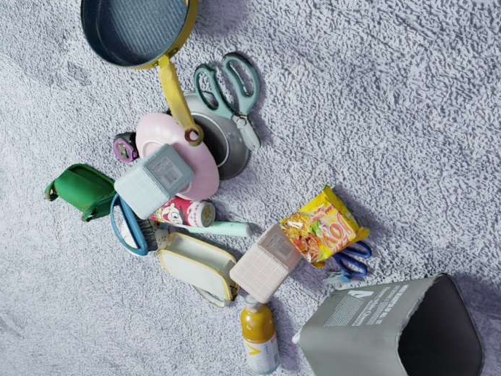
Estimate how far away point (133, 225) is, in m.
1.317
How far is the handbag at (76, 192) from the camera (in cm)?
140.4
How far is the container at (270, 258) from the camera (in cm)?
121.0
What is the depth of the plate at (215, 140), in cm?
118.7
